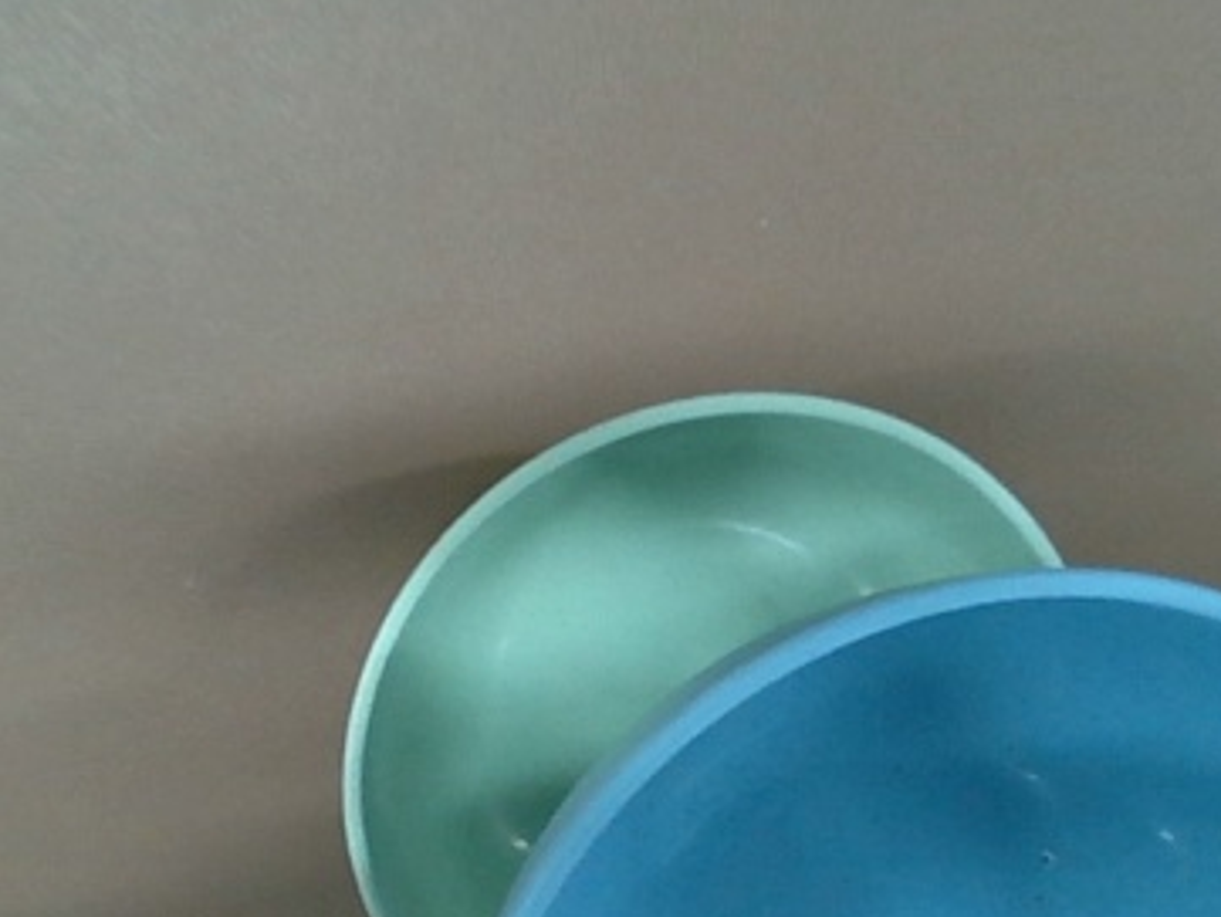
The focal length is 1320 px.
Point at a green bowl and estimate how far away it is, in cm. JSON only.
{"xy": [695, 526], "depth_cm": 25.0}
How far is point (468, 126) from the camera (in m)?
0.239
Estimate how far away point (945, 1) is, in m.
0.244
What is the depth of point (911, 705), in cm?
17.0
